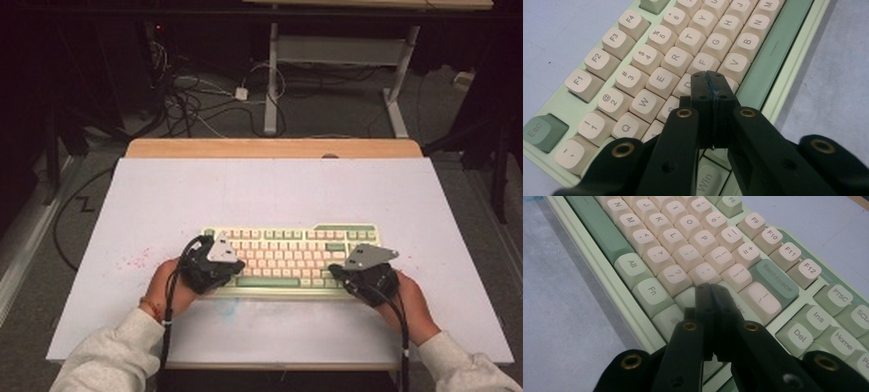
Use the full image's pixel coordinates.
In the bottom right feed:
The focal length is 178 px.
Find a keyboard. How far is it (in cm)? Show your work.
Position in the image: (694, 248)
Endpoints: (585, 260), (859, 295)
Apparent span = √((859 - 585)² + (295 - 260)²) = 276 px
Physical span ≈ 20.5 cm
Distance = focal length × physical span / apparent span = 178 × 20.5 / 276 = 13.2 cm
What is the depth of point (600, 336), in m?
0.12
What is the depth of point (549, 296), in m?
0.12
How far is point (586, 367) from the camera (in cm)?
10.7
